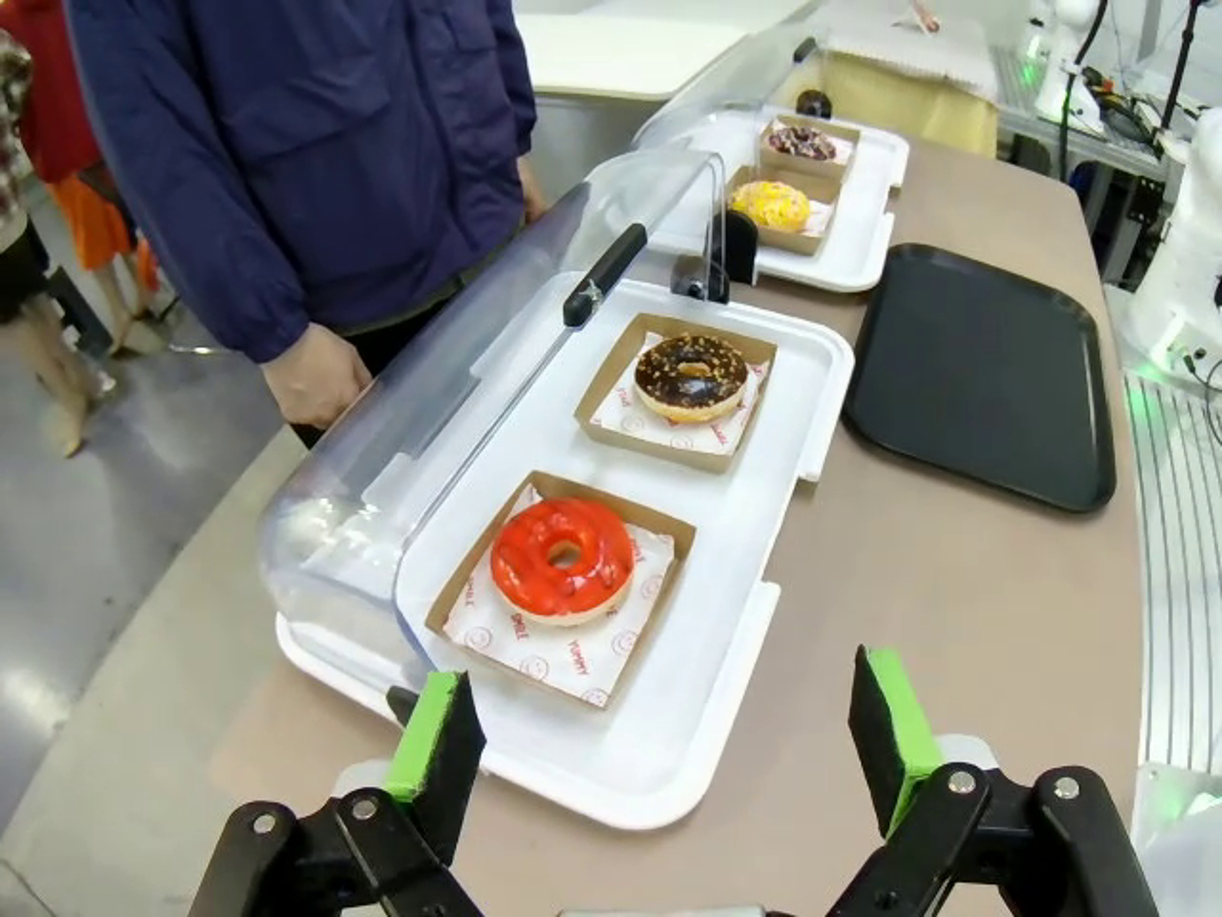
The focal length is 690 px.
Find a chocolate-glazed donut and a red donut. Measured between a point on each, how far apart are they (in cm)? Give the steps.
Chocolate-glazed donut: pixel (690, 377), depth ≈ 54.6 cm
Red donut: pixel (562, 562), depth ≈ 47.1 cm
Difference across the image ≈ 16.8 cm
Depth difference = 54.6 - 47.1 = 7.5 cm
Total distance = √(difference across the image² + depth difference²) = √(16.8² + 7.5²) = 18.4 cm
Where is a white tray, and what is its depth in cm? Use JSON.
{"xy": [634, 763], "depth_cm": 38.6}
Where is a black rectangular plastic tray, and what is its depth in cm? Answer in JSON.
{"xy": [978, 377], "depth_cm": 59.6}
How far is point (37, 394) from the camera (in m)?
2.100
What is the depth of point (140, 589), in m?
1.532
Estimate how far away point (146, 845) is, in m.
1.095
